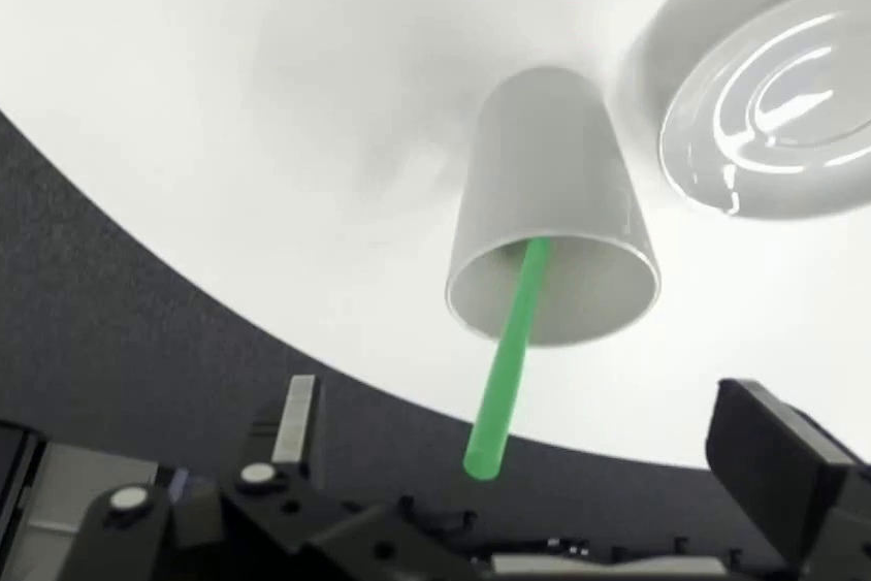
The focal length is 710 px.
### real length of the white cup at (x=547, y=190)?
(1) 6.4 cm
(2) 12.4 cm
(2)

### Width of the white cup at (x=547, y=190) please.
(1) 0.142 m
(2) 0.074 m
(2)

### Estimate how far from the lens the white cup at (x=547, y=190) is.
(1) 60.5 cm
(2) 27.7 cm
(2)

